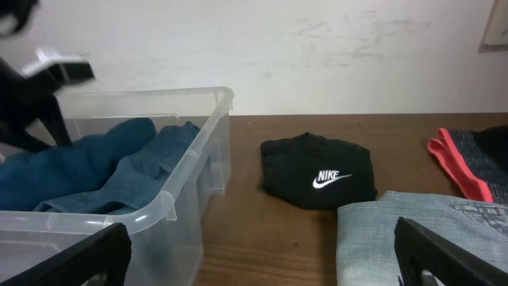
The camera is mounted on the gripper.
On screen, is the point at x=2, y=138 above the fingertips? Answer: Yes
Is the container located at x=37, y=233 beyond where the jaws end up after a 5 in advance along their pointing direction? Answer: No
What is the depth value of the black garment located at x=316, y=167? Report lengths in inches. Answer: 14.4 in
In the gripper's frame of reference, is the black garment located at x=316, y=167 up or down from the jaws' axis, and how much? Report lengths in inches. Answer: Down 4.5 in
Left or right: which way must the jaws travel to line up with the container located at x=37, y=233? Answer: Left
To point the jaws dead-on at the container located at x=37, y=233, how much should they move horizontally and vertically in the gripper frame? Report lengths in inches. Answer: Left 5.6 in, down 2.2 in
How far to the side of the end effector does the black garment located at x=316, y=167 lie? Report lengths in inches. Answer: Right 3.5 in
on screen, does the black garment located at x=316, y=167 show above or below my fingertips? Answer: Above
